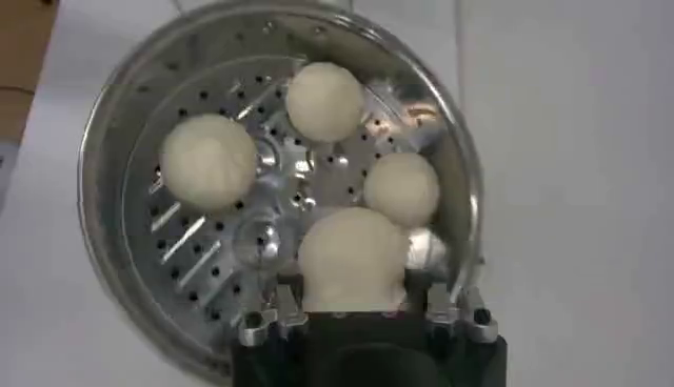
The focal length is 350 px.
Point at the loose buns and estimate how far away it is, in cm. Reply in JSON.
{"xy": [207, 163], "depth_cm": 25.8}
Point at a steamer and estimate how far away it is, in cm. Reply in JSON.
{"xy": [106, 137], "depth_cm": 22.0}
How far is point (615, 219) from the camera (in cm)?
58.5
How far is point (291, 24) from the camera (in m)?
0.30
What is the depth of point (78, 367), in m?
0.36
